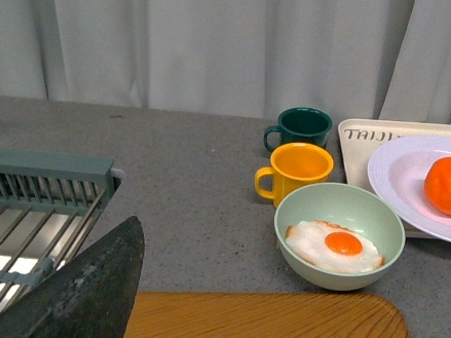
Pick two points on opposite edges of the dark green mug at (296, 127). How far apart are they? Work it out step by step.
Actual size: about 9.3 cm
Edge pixels: (265, 130), (331, 125)
Size in the image = sqrt((331 - 265)^2 + (130 - 125)^2) = 66 px
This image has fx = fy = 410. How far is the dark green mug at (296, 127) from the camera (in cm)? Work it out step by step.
Distance = focal length * actual size / size in the image = 410 * 9.3 / 66 = 57.8 cm
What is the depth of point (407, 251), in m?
0.48
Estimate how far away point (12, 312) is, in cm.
6.6
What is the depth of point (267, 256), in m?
0.46
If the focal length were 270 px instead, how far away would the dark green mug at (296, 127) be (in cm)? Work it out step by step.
Distance = focal length * actual size / size in the image = 270 * 9.3 / 66 = 38.0 cm
